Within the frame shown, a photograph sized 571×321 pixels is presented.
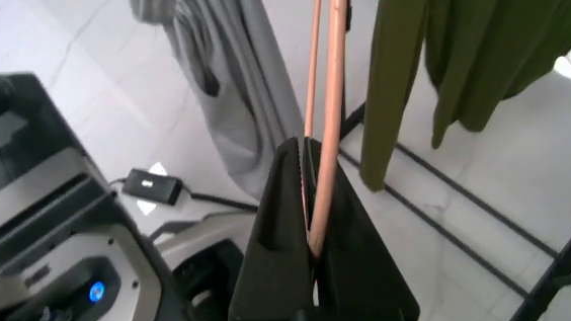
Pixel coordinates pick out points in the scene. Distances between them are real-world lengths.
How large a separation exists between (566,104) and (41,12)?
260.6 cm

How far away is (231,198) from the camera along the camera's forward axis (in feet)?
3.726

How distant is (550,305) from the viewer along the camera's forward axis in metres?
0.866

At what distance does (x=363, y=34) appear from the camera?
4.556ft

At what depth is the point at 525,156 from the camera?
1052 mm

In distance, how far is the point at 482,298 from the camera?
897 mm

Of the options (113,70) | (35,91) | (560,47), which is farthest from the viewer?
(113,70)

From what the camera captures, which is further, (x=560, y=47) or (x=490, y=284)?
(x=490, y=284)

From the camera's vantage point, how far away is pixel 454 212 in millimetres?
1007

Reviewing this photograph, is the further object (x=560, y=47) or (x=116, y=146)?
(x=116, y=146)

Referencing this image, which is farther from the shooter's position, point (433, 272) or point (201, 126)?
point (201, 126)

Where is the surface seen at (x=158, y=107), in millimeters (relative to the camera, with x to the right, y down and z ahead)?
(-543, -227, 1378)

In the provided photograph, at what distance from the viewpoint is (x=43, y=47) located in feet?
5.599

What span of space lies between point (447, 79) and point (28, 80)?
653mm

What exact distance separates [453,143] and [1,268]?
1.176 metres

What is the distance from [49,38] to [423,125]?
1.956m

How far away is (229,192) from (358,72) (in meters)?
0.693

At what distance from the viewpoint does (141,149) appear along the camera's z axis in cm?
129.1

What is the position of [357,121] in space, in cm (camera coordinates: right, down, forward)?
(26.2, -14.4, 119.4)

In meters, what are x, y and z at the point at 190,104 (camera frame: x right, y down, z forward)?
(-0.397, -0.235, 1.360)

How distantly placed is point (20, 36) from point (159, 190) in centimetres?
147.4

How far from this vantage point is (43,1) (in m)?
1.914

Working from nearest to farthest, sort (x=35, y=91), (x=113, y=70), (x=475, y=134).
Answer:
(x=35, y=91)
(x=475, y=134)
(x=113, y=70)
